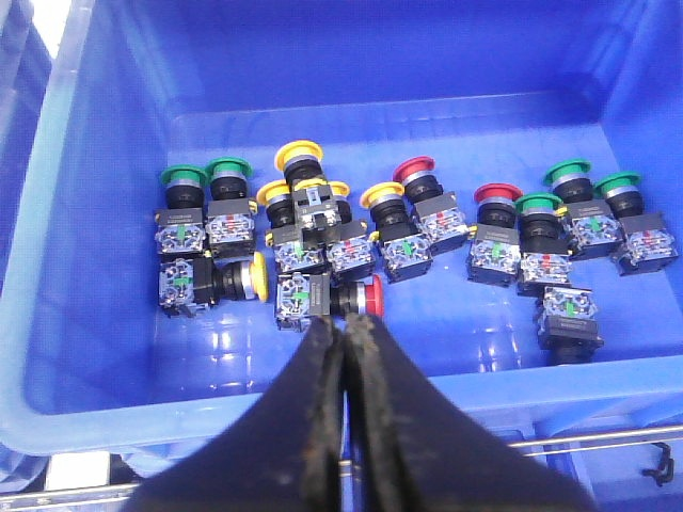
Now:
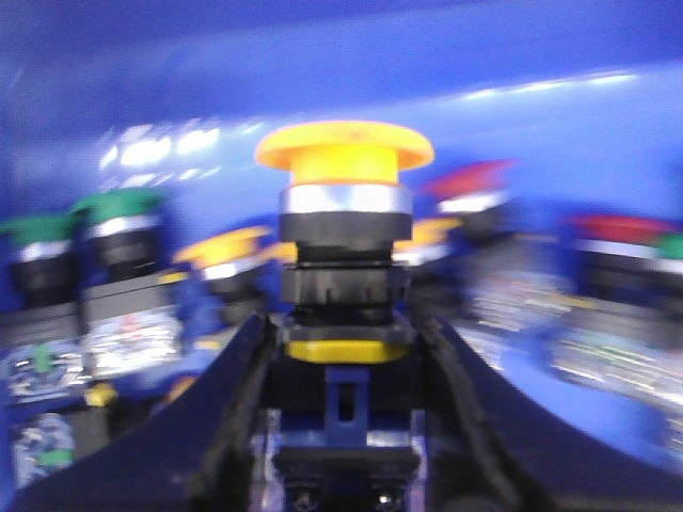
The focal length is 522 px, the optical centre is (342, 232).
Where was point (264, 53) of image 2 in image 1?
[310, 110]
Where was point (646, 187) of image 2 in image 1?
[521, 182]
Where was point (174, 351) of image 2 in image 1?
[249, 236]
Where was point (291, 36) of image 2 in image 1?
[325, 103]
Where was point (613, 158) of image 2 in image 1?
[502, 168]
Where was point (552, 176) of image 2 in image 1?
[468, 175]
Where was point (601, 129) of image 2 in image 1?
[496, 155]
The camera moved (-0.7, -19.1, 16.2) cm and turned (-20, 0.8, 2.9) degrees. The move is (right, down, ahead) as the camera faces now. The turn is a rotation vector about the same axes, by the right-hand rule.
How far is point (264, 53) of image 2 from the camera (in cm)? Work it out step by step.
Same point in image 1: (310, 110)
Lens distortion: small
With the camera's turn undone = (310, 110) rotated by (20, -0.8, -2.9) degrees = (284, -107)
Parallax in y = -107 - 53 = -160 px
Pixels from centre = -107 - 232 = -339 px
Depth = (focal length · move down - pixels from centre · move ahead) / parallax = (522 · (-19.1) - (-339) · 16.2) / (-160) = (-9970.2 - (-5491.8)) / (-160) = -4478.4 / (-160) = 28.0 cm
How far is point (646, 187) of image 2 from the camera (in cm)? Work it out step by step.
Same point in image 1: (521, 182)
Lens distortion: small
With the camera's turn undone = (521, 182) rotated by (20, -0.8, -2.9) degrees = (523, -26)
Parallax in y = -26 - 187 = -213 px
Pixels from centre = -26 - 232 = -258 px
Depth = (focal length · move down - pixels from centre · move ahead) / parallax = (522 · (-19.1) - (-258) · 16.2) / (-213) = (-9970.2 - (-4179.6)) / (-213) = -5790.6 / (-213) = 27.2 cm
